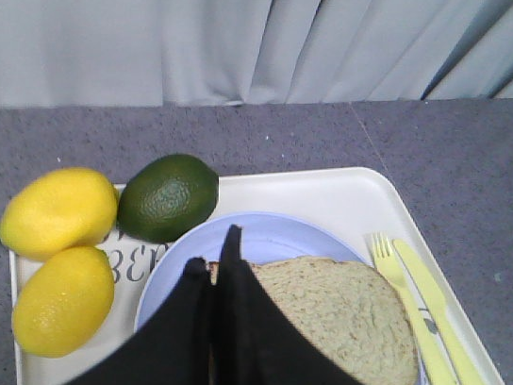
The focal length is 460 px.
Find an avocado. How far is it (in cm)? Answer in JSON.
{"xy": [168, 196], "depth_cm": 35.2}
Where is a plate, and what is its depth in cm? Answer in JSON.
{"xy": [288, 238], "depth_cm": 42.7}
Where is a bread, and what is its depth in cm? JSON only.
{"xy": [334, 316], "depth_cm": 32.7}
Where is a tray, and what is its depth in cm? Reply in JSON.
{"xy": [345, 192], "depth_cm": 48.8}
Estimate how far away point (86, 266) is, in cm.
31.3
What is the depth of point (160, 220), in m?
0.355
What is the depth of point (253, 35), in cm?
42.0
